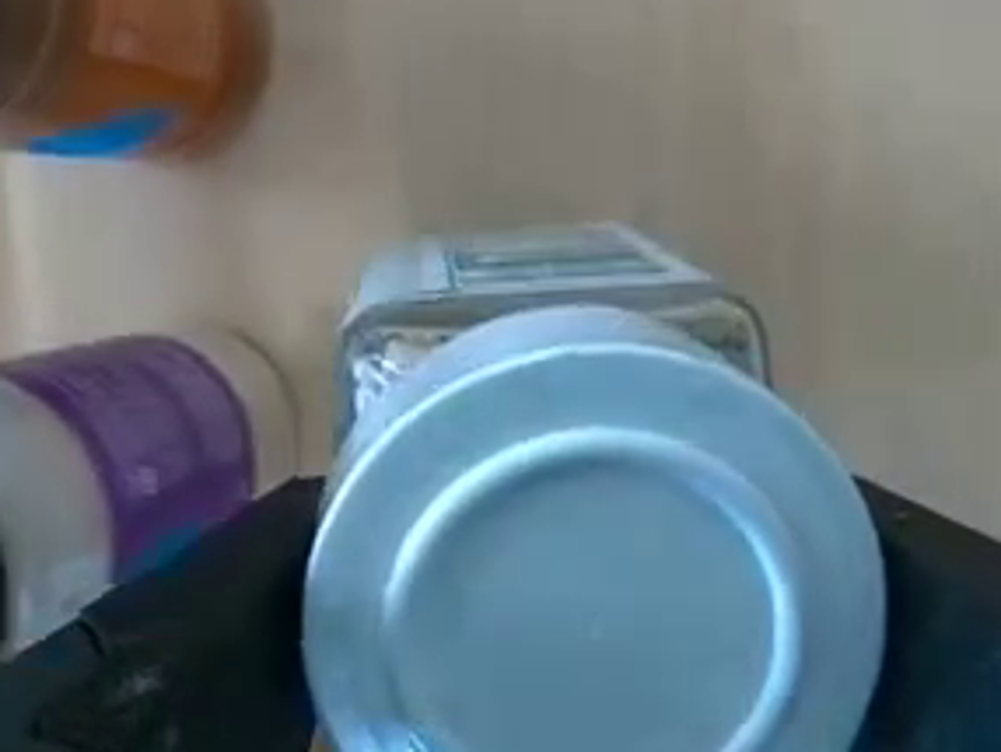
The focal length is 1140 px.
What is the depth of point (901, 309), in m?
0.193
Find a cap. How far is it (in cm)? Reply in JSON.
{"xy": [593, 603], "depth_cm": 8.1}
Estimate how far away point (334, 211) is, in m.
0.216
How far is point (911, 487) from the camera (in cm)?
19.5
